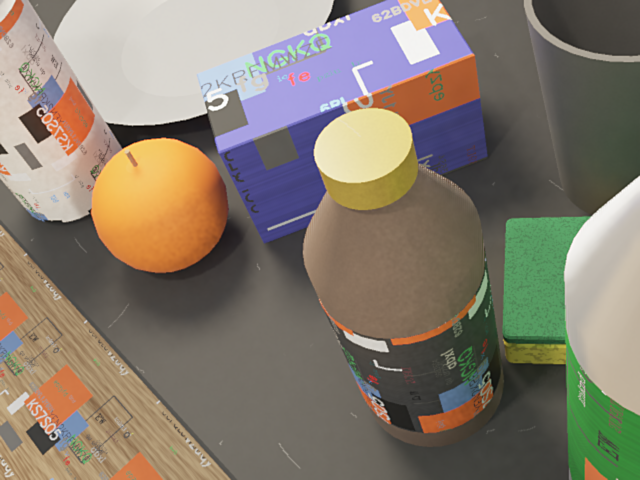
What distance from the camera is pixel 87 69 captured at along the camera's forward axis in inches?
21.77

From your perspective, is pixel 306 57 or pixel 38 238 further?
pixel 38 238

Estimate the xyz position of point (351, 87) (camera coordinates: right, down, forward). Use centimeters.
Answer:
(1.5, -7.2, 39.2)

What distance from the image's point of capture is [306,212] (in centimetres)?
43.5

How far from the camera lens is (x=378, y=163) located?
0.246m

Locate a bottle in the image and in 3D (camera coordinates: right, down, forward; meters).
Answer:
(404,282), at (0.027, 0.014, 0.266)

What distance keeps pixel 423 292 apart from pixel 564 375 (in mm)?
125

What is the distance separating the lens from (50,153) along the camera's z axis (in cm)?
44.3

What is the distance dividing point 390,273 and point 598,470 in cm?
9.4

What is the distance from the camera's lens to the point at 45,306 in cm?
147.2

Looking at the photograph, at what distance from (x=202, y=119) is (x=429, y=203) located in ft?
0.921

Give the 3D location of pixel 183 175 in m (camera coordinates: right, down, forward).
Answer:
(-0.067, -0.032, 0.407)

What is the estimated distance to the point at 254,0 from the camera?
0.569 metres

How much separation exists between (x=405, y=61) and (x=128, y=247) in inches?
6.35

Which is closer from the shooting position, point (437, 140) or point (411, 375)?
point (411, 375)

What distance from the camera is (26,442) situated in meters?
1.313

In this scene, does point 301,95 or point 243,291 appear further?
point 243,291

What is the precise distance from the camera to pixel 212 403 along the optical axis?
395 mm
